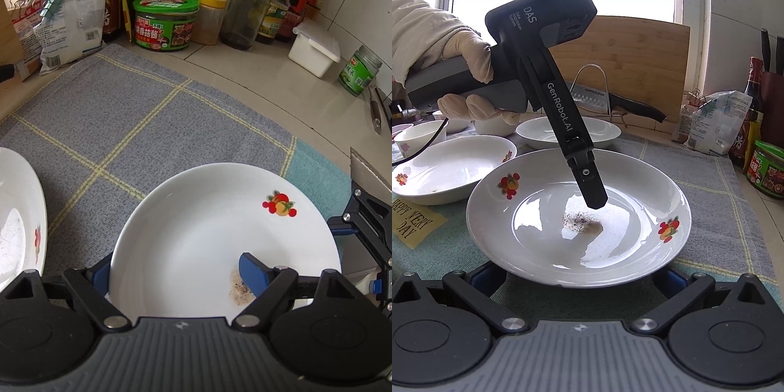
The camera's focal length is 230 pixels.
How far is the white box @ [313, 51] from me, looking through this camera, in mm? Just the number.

341

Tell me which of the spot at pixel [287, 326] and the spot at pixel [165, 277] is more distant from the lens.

spot at pixel [165, 277]

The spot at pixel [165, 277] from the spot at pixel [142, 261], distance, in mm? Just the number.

20

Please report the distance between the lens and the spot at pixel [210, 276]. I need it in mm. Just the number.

155

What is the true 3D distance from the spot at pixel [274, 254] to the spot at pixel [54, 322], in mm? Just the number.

166

